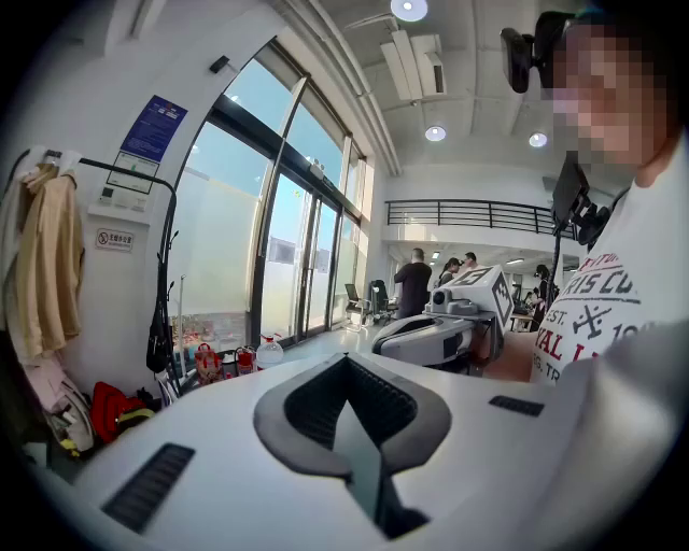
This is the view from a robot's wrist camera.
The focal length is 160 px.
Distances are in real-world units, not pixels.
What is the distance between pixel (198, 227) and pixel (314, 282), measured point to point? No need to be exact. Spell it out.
six feet
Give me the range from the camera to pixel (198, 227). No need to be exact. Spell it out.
four feet
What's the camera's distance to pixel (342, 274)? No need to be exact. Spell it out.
eleven feet
